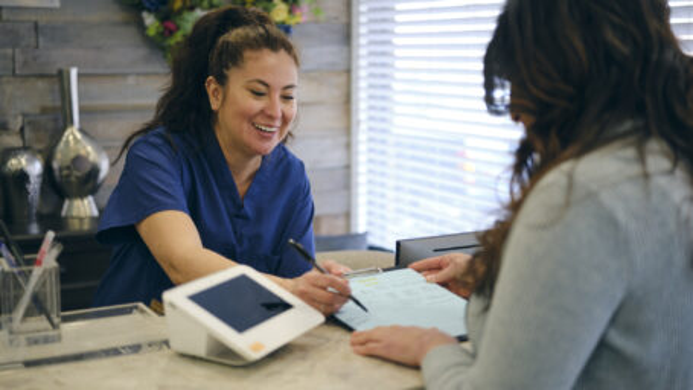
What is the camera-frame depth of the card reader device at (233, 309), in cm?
121.9
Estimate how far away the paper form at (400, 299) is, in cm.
147.9
